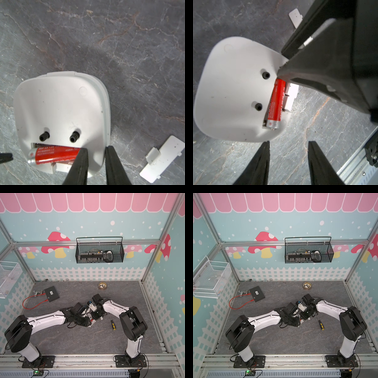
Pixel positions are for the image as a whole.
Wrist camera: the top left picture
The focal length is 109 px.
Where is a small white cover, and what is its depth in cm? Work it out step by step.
Pixel: (164, 158)
Opposite edges: (142, 177), (178, 139)
Size in pixels = √((178 − 142)² + (177 − 139)²) = 52 px
Actual size ≈ 5.9 cm
Depth = focal length × actual size / size in pixels = 109 × 5.9 / 52 = 12.4 cm
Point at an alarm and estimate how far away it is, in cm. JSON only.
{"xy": [59, 108], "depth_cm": 9.4}
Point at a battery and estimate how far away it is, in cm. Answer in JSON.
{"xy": [54, 154], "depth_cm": 9.5}
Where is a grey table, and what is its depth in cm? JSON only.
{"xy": [162, 67], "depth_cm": 10.7}
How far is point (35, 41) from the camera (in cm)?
13.3
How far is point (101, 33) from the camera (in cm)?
11.4
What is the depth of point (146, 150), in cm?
12.2
